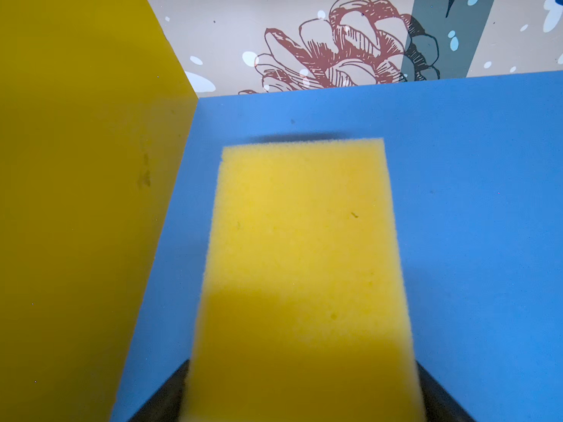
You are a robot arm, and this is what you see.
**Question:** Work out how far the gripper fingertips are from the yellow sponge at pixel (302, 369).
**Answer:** 23mm

